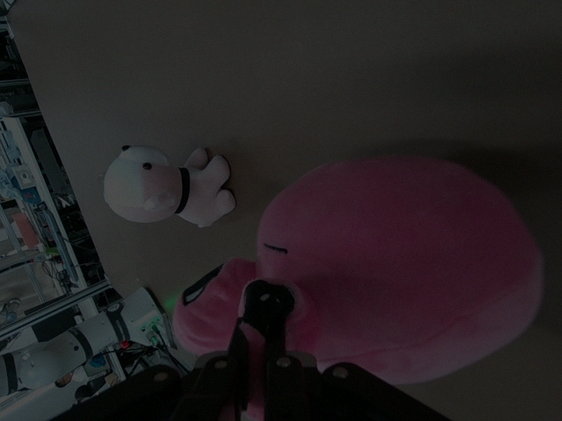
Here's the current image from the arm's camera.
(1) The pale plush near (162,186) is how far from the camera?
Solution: 18.3 inches
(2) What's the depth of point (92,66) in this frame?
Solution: 32.0 inches
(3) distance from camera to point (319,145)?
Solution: 15.3 inches
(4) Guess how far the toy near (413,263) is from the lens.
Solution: 7.2 inches
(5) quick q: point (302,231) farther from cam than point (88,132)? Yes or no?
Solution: no
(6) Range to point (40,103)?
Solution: 54.3 inches
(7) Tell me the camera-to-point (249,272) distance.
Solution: 7.7 inches
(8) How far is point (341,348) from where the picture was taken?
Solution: 6.9 inches
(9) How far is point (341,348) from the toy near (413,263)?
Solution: 2.3 inches
